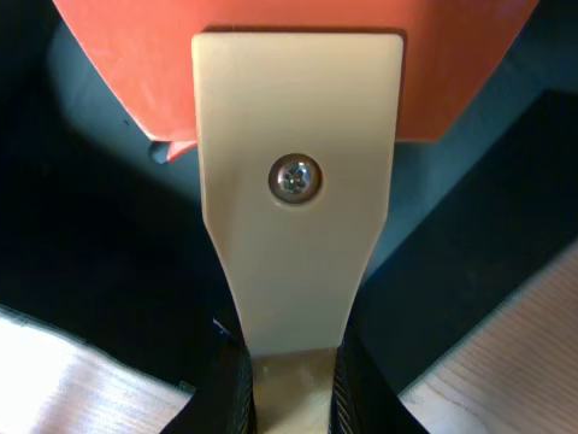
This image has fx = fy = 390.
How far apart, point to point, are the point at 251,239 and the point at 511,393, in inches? 11.3in
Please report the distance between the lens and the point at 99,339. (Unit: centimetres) 14.4cm
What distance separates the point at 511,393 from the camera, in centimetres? 27.4cm
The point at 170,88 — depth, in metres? 0.063m
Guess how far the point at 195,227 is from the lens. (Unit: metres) 0.206m
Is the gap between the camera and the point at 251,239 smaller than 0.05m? no
